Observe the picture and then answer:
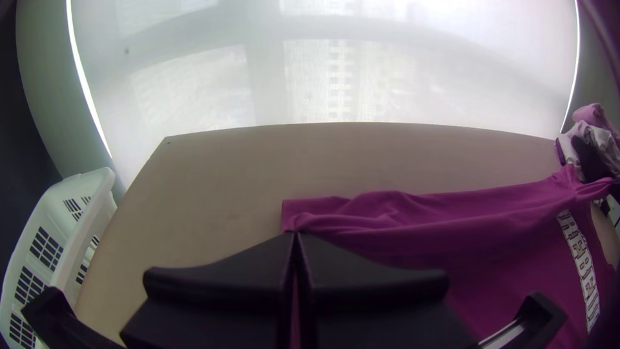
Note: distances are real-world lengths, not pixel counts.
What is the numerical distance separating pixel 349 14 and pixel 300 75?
16.9cm

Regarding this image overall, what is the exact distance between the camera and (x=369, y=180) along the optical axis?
0.252 meters

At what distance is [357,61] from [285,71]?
0.153 metres

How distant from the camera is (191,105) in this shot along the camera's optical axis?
466 mm

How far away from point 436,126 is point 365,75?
18.4cm

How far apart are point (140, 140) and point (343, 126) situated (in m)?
0.551

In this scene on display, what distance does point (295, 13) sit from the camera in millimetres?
341

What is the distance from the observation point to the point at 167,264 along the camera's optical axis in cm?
18.0

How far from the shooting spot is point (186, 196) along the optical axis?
0.816 feet

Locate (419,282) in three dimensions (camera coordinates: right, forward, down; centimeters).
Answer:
(2.6, 3.7, 2.1)

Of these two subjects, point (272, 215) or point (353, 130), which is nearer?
point (272, 215)

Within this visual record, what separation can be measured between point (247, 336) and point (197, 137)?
372 millimetres

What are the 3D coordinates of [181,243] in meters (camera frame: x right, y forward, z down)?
(-0.114, 0.198, 0.066)

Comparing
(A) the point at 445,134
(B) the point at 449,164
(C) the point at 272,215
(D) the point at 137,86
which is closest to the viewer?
(C) the point at 272,215

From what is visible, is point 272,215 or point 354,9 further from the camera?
point 354,9

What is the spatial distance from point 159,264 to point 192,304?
0.189m

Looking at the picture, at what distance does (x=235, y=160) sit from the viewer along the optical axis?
29.6cm

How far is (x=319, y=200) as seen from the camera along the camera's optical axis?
0.225 metres

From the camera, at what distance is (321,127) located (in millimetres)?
350

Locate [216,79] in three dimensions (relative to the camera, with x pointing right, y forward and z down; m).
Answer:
(-0.169, 0.429, -0.214)

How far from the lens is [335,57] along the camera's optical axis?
40.2 centimetres

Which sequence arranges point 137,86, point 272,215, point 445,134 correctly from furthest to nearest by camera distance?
point 137,86 → point 445,134 → point 272,215

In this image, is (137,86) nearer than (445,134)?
No
